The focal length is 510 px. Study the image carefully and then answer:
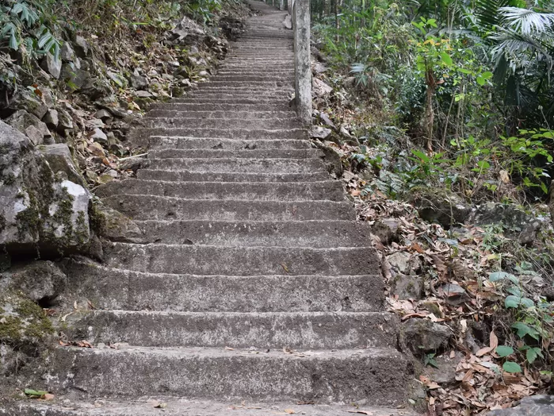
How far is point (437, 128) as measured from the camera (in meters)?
7.25

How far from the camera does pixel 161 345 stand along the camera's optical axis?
3260mm

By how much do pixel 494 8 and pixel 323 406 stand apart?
7.03m

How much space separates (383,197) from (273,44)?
9432mm

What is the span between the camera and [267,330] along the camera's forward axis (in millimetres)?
3347

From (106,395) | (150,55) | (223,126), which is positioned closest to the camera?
(106,395)

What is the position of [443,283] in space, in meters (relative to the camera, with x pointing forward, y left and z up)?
(3.81, -1.24, -0.57)

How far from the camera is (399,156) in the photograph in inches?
243

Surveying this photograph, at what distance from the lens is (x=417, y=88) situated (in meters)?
7.26

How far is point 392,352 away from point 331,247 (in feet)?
4.17

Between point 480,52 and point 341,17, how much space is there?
17.8ft

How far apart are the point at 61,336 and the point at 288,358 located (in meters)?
1.44

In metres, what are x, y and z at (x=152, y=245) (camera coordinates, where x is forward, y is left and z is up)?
(4.02, 0.99, -0.30)

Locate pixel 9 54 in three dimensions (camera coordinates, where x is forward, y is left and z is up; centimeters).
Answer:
(461, 246, 140)

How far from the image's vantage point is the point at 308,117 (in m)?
6.51

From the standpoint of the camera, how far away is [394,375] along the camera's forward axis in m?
3.04

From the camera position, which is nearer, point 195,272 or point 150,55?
point 195,272

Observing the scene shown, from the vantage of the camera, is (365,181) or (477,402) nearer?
(477,402)

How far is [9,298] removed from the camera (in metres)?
3.12

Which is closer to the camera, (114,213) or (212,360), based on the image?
(212,360)

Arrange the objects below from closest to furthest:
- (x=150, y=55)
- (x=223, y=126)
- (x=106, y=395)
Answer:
(x=106, y=395)
(x=223, y=126)
(x=150, y=55)

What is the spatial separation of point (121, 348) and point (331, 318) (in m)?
1.37

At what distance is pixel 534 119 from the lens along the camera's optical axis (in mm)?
6773
